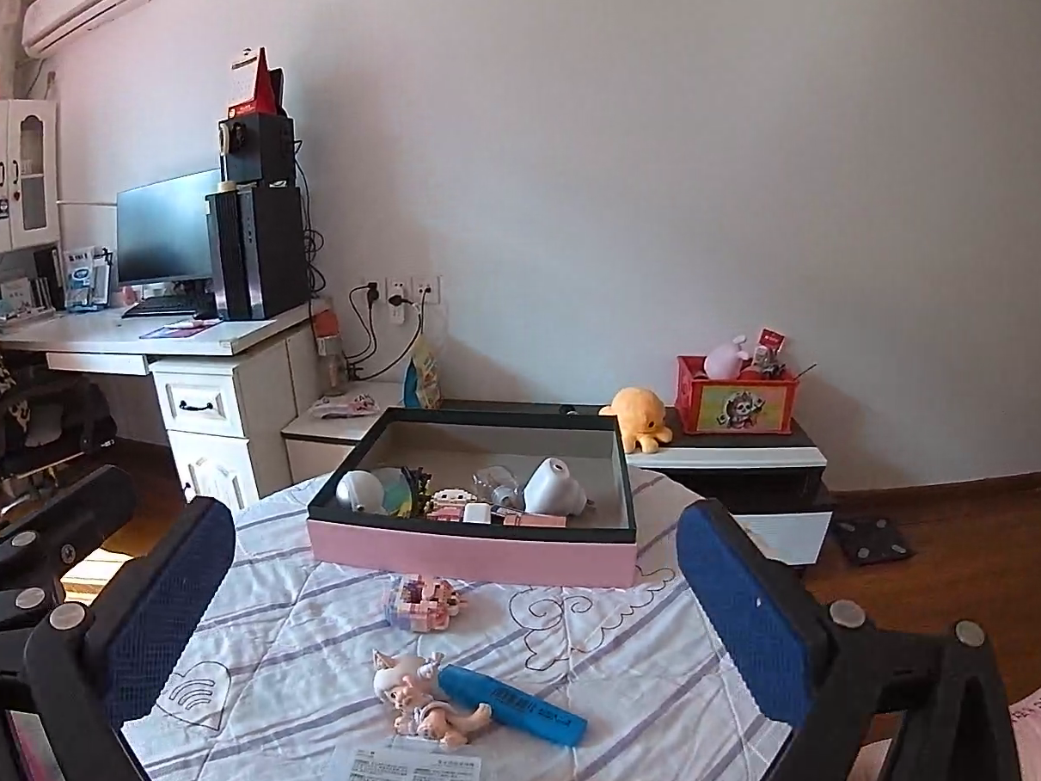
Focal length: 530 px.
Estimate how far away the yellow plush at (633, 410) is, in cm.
134.7
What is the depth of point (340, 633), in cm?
35.8
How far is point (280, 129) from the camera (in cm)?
142.2
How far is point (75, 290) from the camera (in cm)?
193.1
